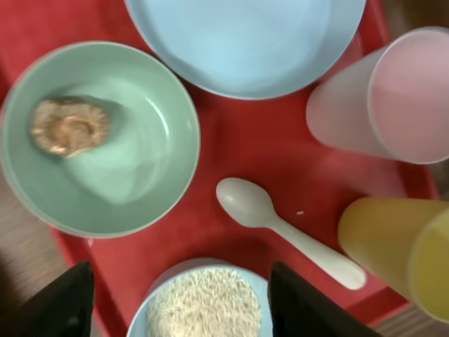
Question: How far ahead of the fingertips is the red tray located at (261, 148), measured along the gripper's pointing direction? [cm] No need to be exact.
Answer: 16 centimetres along the approach axis.

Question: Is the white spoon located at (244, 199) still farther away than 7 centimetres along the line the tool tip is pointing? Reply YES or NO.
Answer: YES.

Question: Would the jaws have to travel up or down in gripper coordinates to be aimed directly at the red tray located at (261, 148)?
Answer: In gripper coordinates, the vertical direction toward the red tray located at (261, 148) is down.

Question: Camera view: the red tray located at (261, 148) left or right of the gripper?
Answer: Hmm, right.

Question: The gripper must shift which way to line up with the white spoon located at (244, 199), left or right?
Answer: Right, as far as I can tell.

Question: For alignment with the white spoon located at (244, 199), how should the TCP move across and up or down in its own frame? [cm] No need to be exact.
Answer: The gripper should go 5 centimetres to the right and 5 centimetres down.

